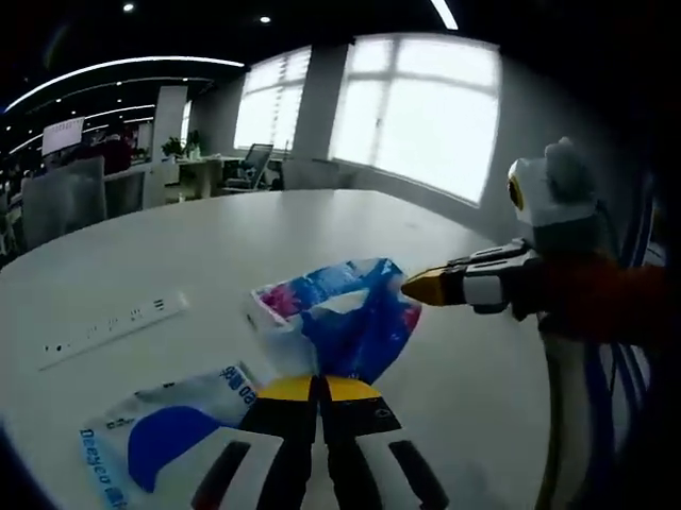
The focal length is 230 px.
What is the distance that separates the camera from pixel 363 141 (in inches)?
83.20

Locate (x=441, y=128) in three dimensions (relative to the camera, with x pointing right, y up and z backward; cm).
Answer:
(97.1, 124.9, -152.1)

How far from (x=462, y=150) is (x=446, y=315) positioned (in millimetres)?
1809

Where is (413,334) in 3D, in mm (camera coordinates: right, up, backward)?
(118, -93, -300)

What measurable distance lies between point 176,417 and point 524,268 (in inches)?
12.33

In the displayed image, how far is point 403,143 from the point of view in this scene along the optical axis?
5.971ft

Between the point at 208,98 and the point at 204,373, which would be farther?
the point at 208,98

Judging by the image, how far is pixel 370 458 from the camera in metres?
0.047

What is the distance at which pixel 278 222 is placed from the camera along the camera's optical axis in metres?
0.578

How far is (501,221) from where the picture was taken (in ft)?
4.539

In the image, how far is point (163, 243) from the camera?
1.350 feet

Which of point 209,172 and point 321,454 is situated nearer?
point 321,454

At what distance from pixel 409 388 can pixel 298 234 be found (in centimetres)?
41.4

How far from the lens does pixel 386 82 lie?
5.453ft

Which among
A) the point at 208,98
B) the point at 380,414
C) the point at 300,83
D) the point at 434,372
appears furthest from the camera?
the point at 208,98

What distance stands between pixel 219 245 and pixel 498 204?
1.880 metres

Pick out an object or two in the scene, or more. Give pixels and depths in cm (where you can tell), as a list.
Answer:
- white power strip (106, 324)
- crumpled blue plastic bag (346, 319): 13.0 cm
- white table (245, 234): 49.8 cm

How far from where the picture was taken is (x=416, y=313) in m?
0.182
